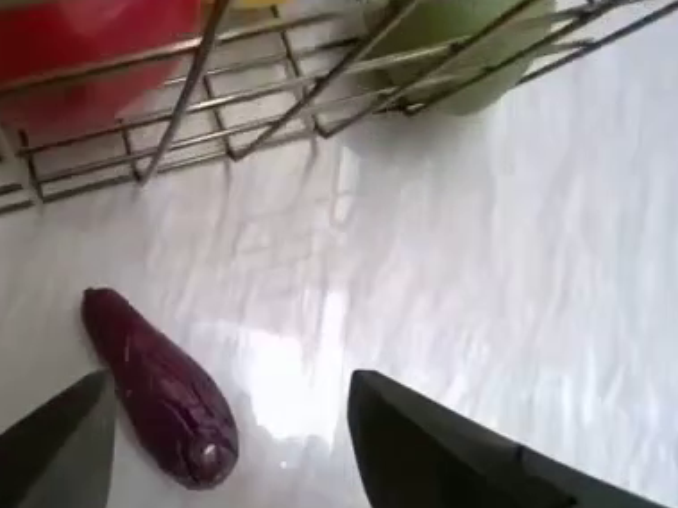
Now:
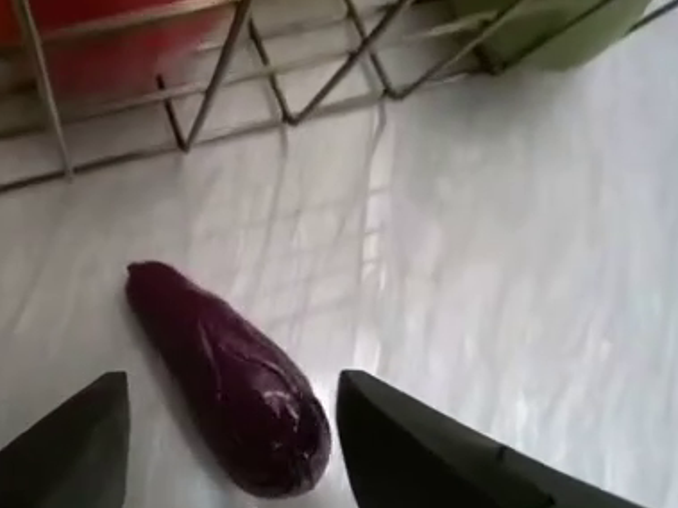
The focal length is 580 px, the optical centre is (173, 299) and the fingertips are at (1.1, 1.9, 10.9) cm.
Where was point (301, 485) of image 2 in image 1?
[213, 479]
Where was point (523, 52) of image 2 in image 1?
[433, 99]
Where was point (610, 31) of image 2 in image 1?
[504, 84]
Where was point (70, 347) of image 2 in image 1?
[38, 361]
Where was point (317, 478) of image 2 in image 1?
[227, 473]
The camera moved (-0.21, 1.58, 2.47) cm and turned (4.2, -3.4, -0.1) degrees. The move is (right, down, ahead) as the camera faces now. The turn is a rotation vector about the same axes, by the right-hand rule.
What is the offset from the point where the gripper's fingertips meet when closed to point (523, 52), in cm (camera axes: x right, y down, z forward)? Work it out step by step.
Match in image 1: (433, 99)
Lens distortion: small
Without the rotation = (433, 99) rotated by (-4.2, 3.4, 0.1) degrees = (469, 141)
Shift in y = 141 - 52 = 89 px
Pixels from centre = 141 - 299 = -158 px
Depth = (focal length · move down - pixels from centre · move ahead) / shift = (580 · 1.58 - (-158) · 2.47) / 89 = (916.4 - (-390.26)) / 89 = 1306.66 / 89 = 14.7 cm
Right of the camera = (x - centre x) · depth / focal length = (523 - 173) · 14.7 / 580 = 8.9 cm
Down from the camera = (y - centre y) · depth / focal length = (52 - 299) · 14.7 / 580 = -6.3 cm
From the fingertips = (right, down, depth) - fingertips = (8.9, -6.3, 14.7) - (1.1, 1.9, 10.9) = (7.8, -8.2, 3.8) cm
Between the fingers? no
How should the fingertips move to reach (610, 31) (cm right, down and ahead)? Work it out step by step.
Match in image 1: (504, 84)
Lens distortion: small
Without the rotation = (504, 84) rotated by (-4.2, 3.4, 0.1) degrees = (543, 125)
Shift in y = 125 - 31 = 94 px
Pixels from centre = 125 - 299 = -174 px
Depth = (focal length · move down - pixels from centre · move ahead) / shift = (580 · 1.58 - (-174) · 2.47) / 94 = (916.4 - (-429.78)) / 94 = 1346.18 / 94 = 14.3 cm
Right of the camera ≈ 10.9 cm
Down from the camera ≈ -6.8 cm
From the fingertips = (right, down, depth) - fingertips = (10.9, -6.8, 14.3) - (1.1, 1.9, 10.9) = (9.8, -8.7, 3.4) cm
Between the fingers? no
